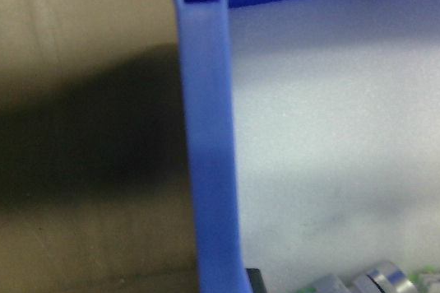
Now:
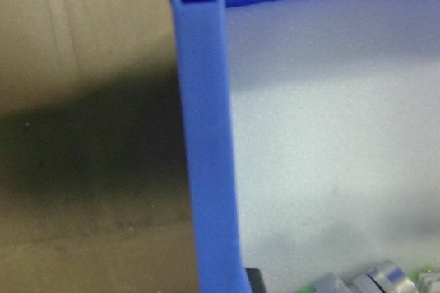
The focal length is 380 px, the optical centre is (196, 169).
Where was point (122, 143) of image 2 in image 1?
[112, 208]
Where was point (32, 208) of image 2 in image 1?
[30, 266]
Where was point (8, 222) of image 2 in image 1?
[8, 280]
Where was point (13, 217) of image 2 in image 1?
[12, 275]
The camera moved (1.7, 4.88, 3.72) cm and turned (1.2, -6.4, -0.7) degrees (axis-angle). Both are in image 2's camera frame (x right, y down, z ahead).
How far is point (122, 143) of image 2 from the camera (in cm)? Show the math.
Match in image 1: (112, 208)
Lens distortion: small
Without the rotation = (112, 208) rotated by (-1.2, 6.4, 0.7) degrees = (155, 215)
Parallax in y = 215 - 143 = 72 px
Pixels from centre = 215 - 169 = 46 px
Depth = (focal length * move down - pixels from centre * move ahead) / parallax = (380 * 4.88 - 46 * 3.72) / 72 = (1854.4 - 171.12) / 72 = 1683.28 / 72 = 23.4 cm
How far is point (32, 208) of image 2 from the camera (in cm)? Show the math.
Match in image 1: (30, 266)
Lens distortion: small
Without the rotation = (30, 266) rotated by (-1.2, 6.4, 0.7) degrees = (76, 269)
Parallax in y = 269 - 208 = 61 px
Pixels from centre = 269 - 169 = 100 px
Depth = (focal length * move down - pixels from centre * move ahead) / parallax = (380 * 4.88 - 100 * 3.72) / 61 = (1854.4 - 372) / 61 = 1482.4 / 61 = 24.3 cm
